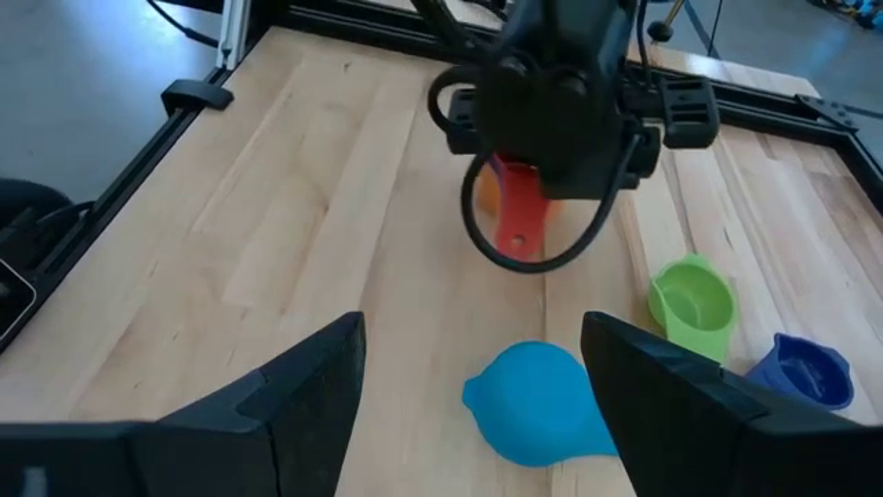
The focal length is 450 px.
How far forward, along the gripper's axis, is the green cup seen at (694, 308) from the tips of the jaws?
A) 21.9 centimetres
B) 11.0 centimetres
A

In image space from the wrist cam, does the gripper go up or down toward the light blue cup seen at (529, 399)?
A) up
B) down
B

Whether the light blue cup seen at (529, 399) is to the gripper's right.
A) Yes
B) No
A

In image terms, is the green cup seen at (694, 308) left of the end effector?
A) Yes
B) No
B

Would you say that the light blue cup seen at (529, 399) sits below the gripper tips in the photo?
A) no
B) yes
B

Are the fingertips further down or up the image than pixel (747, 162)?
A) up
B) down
B

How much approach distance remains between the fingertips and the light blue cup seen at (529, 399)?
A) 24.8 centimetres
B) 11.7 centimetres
B

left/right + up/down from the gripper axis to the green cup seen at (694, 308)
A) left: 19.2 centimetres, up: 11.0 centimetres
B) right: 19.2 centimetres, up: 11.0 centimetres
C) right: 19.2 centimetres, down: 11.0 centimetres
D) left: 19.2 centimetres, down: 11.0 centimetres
C

